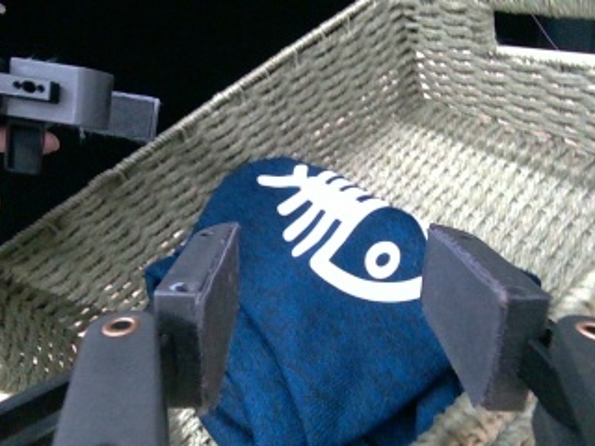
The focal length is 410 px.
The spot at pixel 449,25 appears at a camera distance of 12 inches.
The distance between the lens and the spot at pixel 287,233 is 11 inches.
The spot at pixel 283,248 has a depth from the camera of 10 inches.
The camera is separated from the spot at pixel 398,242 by 9 inches.
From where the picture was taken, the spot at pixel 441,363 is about 7 inches away.
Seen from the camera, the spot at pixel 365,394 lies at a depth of 7 inches.
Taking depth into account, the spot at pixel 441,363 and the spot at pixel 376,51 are 10 inches apart.
